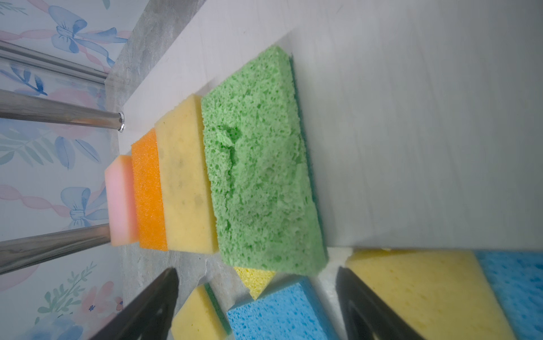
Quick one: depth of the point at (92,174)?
about 56.4 centimeters
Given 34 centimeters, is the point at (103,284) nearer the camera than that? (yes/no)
no
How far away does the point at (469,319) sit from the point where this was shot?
about 10.9 centimeters
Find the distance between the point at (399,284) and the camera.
about 12.9 centimeters
